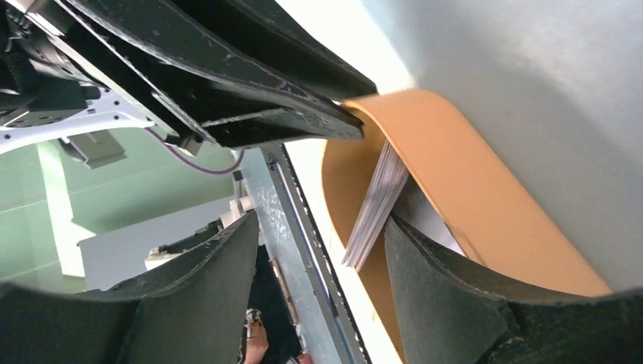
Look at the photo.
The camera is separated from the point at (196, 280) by 7.7 centimeters.
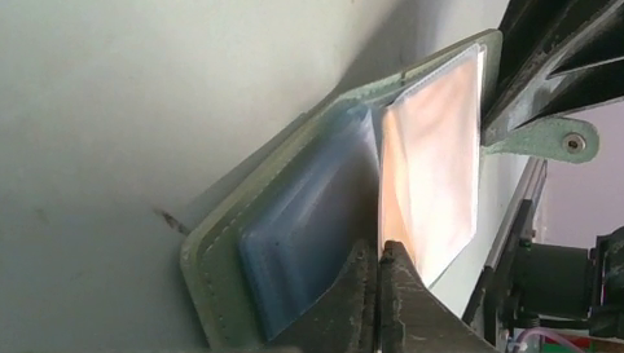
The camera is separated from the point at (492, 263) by 41.2 centimeters.
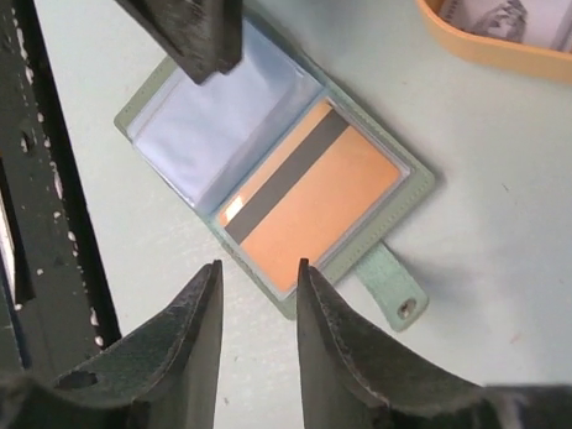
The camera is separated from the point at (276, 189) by 27.9 centimeters.
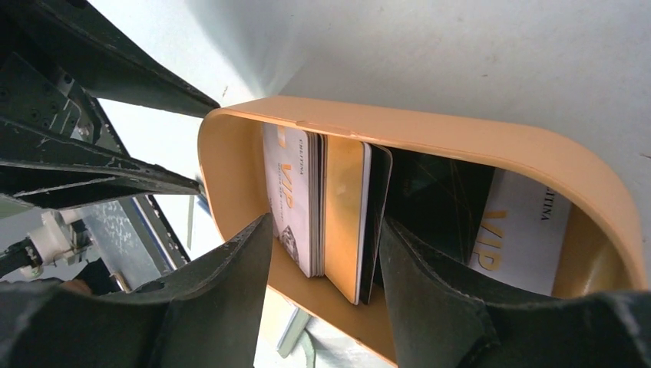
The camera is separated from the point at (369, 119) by 12.1 centimeters.
